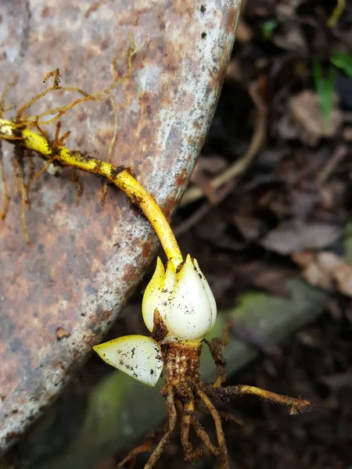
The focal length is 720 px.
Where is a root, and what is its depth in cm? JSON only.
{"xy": [22, 186], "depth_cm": 29.5}
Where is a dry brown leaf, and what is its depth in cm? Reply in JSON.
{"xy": [300, 237], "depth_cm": 42.5}
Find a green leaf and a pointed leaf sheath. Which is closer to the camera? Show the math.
Green leaf: pixel (325, 91), depth ≈ 43.2 cm
Pointed leaf sheath: pixel (134, 357), depth ≈ 27.0 cm
Compare the depths: 27.0 < 43.2
Closer to the camera: pointed leaf sheath
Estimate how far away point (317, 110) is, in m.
0.440
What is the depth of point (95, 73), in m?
0.292
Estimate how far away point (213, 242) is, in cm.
43.0
